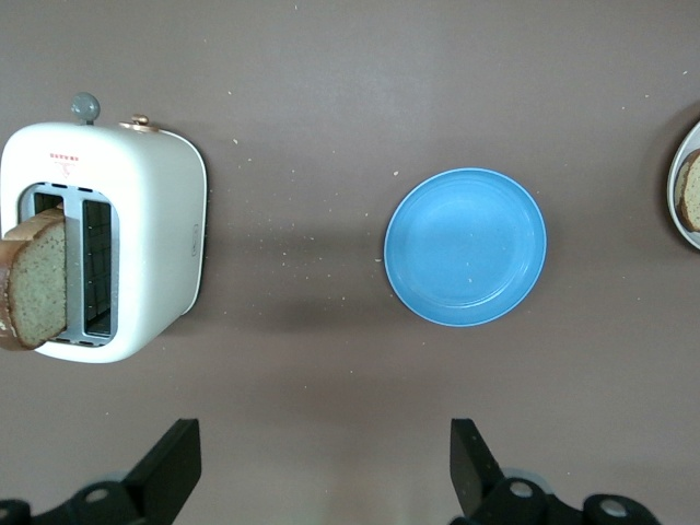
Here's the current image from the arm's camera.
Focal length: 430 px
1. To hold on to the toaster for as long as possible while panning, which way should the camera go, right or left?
Left
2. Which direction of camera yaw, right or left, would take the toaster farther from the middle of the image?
Right
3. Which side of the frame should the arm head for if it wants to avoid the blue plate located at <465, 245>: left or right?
Left
